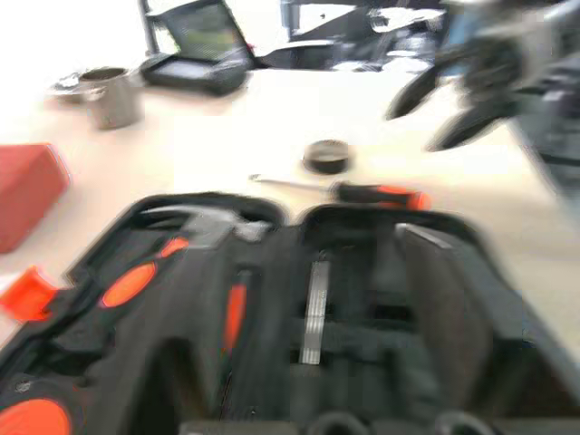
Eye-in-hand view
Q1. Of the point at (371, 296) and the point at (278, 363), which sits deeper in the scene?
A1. The point at (371, 296).

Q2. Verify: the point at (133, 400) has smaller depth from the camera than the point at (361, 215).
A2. Yes.

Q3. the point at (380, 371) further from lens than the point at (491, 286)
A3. Yes.

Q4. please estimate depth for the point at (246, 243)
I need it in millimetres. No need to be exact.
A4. 275 mm.

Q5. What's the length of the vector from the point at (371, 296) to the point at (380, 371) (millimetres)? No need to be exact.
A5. 50 mm.

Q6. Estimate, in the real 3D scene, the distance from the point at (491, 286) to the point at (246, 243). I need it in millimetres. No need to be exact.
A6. 218 mm.

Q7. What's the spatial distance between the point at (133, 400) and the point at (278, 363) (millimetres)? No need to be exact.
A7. 146 mm.

